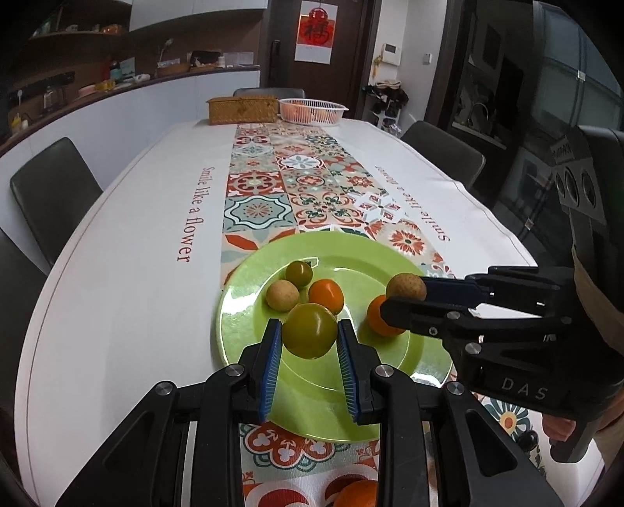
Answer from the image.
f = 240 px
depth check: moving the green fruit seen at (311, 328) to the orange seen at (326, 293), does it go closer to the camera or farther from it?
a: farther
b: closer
a
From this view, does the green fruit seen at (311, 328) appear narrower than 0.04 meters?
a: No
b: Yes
b
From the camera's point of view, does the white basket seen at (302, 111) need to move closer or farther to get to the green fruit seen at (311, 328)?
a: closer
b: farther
a
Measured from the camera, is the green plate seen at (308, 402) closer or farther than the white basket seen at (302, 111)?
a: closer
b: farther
a
